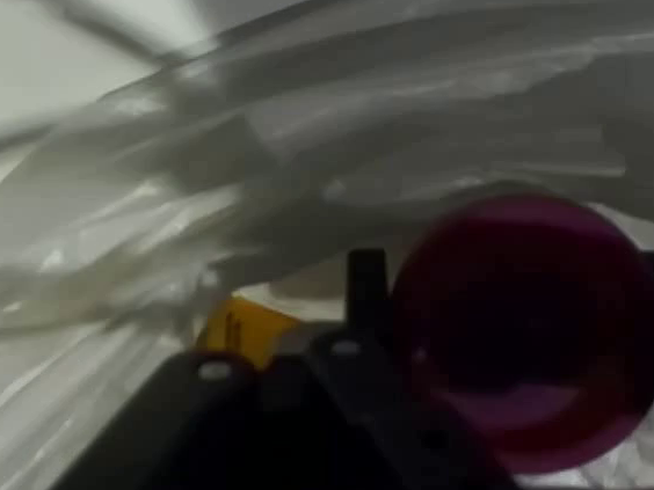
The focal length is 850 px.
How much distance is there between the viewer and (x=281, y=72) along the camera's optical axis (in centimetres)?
17.3

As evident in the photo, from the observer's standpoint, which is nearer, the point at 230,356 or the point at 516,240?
the point at 230,356

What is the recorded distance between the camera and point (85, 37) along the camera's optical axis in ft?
0.590

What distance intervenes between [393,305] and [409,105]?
4.1 centimetres

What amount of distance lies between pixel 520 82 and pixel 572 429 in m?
0.067

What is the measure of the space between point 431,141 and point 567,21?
37mm

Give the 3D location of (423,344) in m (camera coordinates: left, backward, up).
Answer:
(-0.018, -0.155, -0.018)

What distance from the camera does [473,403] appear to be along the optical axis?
0.518 ft

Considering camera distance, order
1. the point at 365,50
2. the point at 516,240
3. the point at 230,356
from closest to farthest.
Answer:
the point at 230,356
the point at 516,240
the point at 365,50

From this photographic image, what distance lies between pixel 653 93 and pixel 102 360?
120mm

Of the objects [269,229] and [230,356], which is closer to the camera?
[230,356]

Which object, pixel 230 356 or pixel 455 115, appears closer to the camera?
pixel 230 356

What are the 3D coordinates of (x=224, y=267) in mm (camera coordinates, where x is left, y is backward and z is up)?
(20, -172, -4)

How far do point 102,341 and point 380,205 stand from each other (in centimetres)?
6.0

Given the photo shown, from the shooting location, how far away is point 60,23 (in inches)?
7.00

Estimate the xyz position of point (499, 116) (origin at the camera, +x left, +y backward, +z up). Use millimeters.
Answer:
(-35, -168, 26)

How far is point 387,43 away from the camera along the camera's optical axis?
17.1cm

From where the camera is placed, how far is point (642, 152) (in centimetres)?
17.0

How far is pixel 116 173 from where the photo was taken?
6.80 inches

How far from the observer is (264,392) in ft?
0.403

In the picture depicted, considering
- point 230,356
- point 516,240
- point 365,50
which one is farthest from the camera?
point 365,50

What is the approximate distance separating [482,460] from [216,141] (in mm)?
97

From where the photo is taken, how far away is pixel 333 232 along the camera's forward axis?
17.2cm
